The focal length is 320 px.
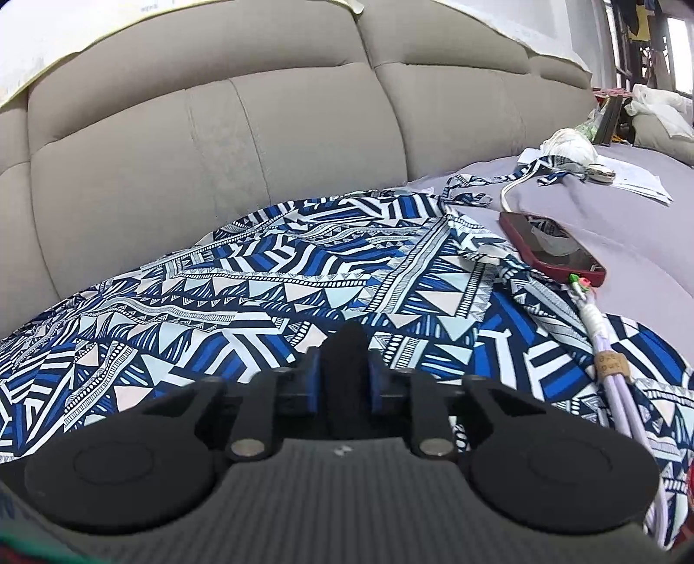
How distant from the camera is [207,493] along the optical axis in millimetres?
42

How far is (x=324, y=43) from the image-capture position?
48.5 cm

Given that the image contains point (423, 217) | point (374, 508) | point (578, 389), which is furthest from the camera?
point (423, 217)

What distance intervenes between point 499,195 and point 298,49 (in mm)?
425

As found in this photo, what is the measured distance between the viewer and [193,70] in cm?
39.2

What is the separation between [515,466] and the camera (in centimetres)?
4.6

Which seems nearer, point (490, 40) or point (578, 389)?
point (578, 389)

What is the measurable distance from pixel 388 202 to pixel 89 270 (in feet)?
1.416

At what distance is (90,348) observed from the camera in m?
0.203

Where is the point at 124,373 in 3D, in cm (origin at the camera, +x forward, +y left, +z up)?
(17.2, 14.7, -6.6)

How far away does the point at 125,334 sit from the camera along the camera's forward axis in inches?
7.71

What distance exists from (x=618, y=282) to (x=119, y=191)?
59.4 centimetres

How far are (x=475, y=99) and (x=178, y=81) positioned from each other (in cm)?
63.4

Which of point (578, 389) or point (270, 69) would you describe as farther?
point (270, 69)

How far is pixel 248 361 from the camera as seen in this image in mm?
177

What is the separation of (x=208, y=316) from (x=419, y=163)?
508 millimetres

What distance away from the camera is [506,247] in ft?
0.881

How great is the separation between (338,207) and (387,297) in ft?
0.698

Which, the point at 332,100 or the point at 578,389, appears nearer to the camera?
the point at 578,389

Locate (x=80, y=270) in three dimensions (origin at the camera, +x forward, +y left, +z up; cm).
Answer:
(35.2, 38.3, 0.6)

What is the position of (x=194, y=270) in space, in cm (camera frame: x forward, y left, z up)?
(30.2, 15.2, 0.4)

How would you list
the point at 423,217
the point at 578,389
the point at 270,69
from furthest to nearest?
the point at 270,69 → the point at 423,217 → the point at 578,389

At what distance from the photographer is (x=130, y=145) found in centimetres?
35.8
